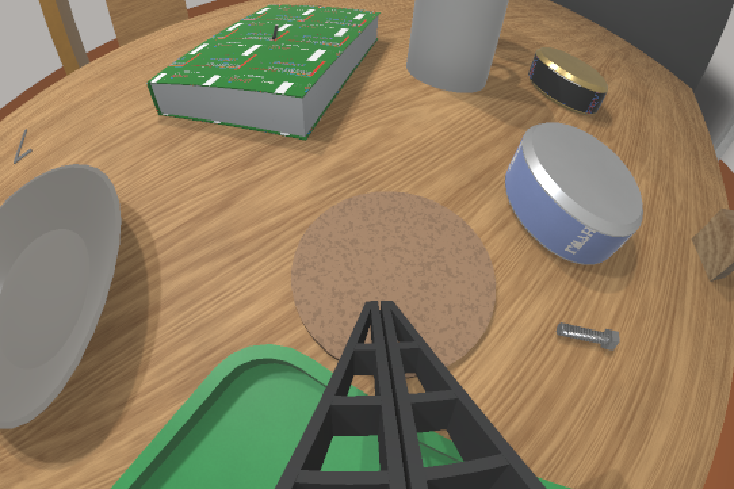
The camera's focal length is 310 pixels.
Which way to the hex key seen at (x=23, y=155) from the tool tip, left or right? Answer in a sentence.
The hex key seen at (x=23, y=155) is positioned to the gripper's left.
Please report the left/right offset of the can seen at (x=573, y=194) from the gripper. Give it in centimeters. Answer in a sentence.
The lateral move that lines the hand up with the can seen at (x=573, y=194) is 9.3 cm to the right.
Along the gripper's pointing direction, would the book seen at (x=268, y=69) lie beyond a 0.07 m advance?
yes
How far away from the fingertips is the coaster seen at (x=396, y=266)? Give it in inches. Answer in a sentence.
Measured at the fingertips, my distance to the coaster seen at (x=396, y=266) is 1.0 in.
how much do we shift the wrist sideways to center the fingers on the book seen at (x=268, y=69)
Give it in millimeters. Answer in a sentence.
The arm's lateral step to align the jaws with the book seen at (x=268, y=69) is 63 mm to the left.
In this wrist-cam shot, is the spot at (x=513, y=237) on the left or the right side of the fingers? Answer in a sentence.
The spot at (x=513, y=237) is positioned to the gripper's right.
